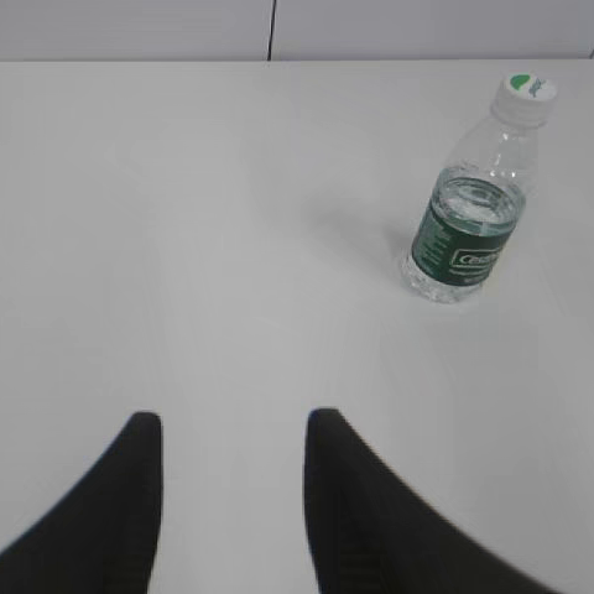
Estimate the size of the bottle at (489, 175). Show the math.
True size ≈ 16.8 cm
Endpoints: (428, 298), (538, 78)
Apparent size = √((538 - 428)² + (298 - 78)²) = 246 px
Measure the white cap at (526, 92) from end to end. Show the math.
True size ≈ 3.2 cm
Endpoints: (514, 123), (534, 75)
Apparent size = √((534 - 514)² + (123 - 75)²) = 52 px
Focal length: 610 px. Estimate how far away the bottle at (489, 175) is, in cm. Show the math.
Distance = focal length × true size / apparent size = 610 × 16.8 / 246 = 41.7 cm
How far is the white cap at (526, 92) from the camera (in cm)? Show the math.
Distance = focal length × true size / apparent size = 610 × 3.2 / 52 = 37.5 cm
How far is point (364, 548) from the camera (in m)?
0.081
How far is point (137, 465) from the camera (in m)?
0.096
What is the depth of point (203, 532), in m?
0.357
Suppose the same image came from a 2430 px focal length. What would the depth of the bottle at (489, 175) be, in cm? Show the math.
Distance = focal length × true size / apparent size = 2430 × 16.8 / 246 = 166.0 cm
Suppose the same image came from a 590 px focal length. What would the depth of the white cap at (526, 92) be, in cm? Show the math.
Distance = focal length × true size / apparent size = 590 × 3.2 / 52 = 36.3 cm
